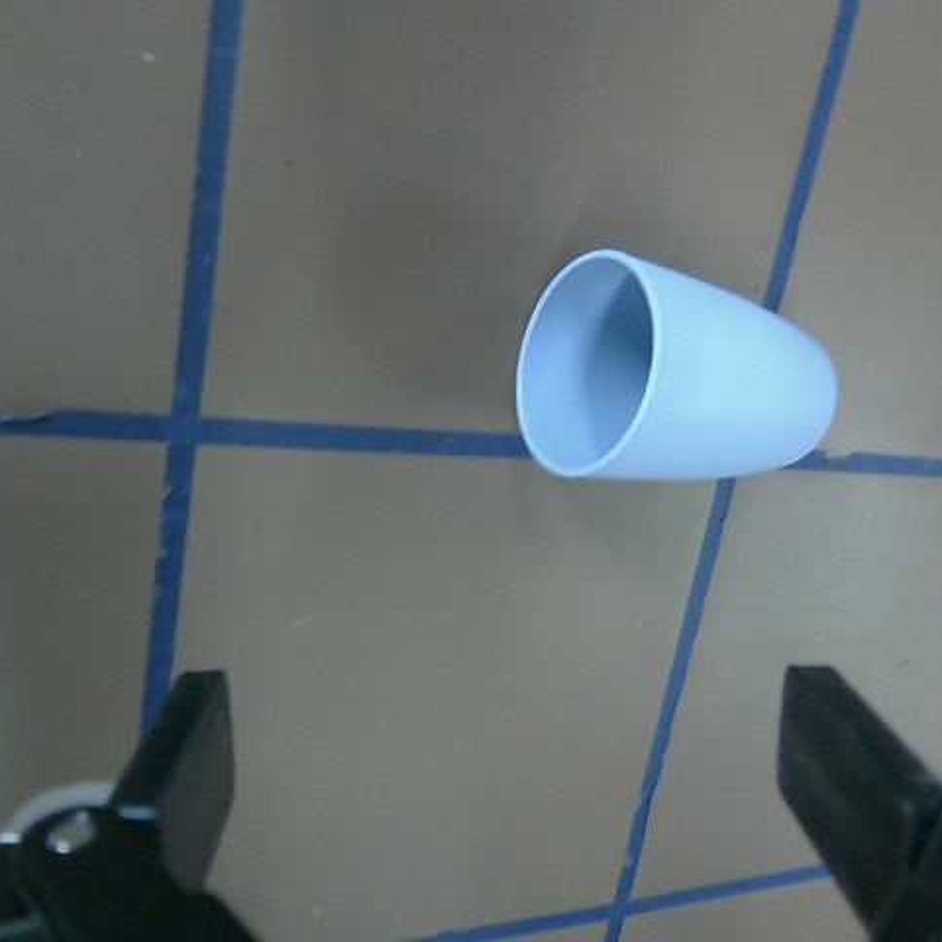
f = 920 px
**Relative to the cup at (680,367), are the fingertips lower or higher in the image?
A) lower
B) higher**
A

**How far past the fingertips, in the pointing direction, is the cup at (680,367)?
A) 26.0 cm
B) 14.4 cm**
B

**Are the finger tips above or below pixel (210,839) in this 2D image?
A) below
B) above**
B

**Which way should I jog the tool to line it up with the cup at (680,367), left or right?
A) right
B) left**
A

